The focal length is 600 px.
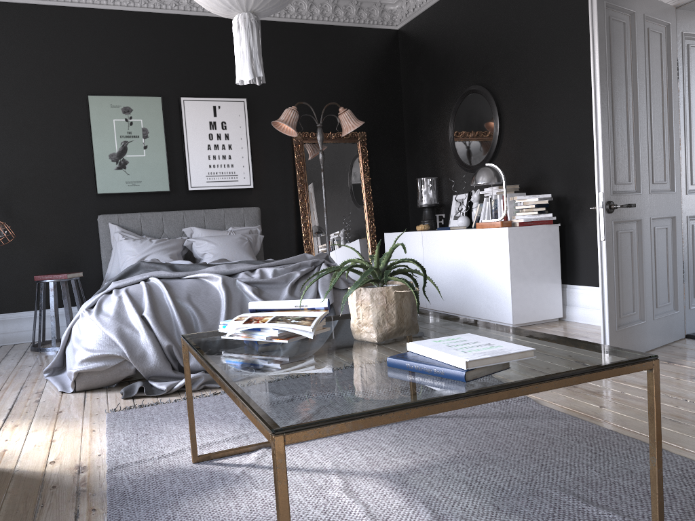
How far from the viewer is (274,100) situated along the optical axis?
23.9 feet

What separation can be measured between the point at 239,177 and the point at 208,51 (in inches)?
58.2

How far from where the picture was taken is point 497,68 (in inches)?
240

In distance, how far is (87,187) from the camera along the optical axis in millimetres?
6539

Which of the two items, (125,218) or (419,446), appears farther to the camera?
(125,218)

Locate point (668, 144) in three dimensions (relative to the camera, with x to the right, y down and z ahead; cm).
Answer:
(226, -90, 424)

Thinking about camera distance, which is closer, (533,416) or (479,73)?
(533,416)

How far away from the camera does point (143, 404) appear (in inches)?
141

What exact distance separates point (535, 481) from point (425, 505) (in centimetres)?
43

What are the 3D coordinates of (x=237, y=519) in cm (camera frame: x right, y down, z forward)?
(-37, 84, 204)

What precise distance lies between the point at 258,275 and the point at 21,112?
355cm

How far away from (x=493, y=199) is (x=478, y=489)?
3.99m

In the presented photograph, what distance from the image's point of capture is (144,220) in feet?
21.7

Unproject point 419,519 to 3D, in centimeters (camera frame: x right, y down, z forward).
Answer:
(23, 81, 196)

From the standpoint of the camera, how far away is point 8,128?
6.23 meters

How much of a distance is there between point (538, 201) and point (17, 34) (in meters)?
5.50

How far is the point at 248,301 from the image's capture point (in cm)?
449

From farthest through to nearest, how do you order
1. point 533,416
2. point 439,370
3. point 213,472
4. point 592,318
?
point 592,318, point 533,416, point 213,472, point 439,370

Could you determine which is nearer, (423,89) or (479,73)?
(479,73)

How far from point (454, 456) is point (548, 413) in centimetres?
71

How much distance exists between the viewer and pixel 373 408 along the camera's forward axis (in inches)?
52.7

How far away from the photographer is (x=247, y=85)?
23.5 ft

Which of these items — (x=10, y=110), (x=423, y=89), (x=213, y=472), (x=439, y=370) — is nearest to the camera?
(x=439, y=370)
